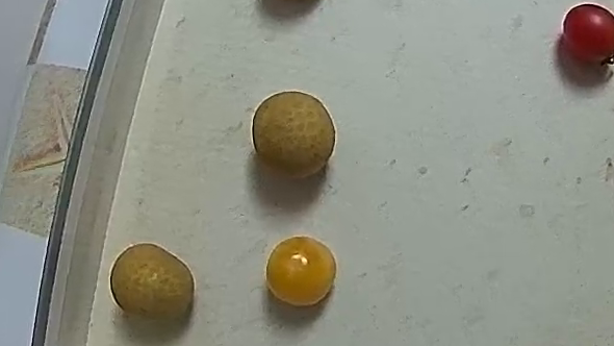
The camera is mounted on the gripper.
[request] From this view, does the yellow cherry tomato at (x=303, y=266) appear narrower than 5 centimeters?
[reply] yes
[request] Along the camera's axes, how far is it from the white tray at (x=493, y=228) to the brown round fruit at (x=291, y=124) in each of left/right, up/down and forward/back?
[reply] left by 7 centimeters / up by 3 centimeters / back by 1 centimeter
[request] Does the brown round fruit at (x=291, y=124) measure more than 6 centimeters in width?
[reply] no
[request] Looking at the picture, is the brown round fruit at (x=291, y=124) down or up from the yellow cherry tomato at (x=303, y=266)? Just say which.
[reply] up
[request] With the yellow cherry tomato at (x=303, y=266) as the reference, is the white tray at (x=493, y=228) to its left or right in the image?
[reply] right
